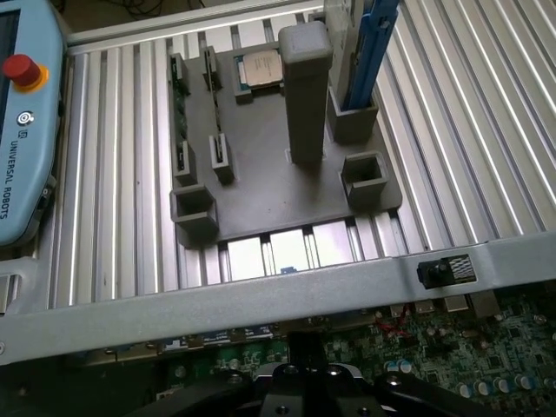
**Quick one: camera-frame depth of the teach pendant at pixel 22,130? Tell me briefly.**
Roughly 0.328 m.

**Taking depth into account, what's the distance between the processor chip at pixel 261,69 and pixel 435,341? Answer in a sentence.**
It's about 0.299 m.

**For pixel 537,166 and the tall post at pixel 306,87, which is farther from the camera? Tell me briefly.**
Pixel 537,166, I'd say.

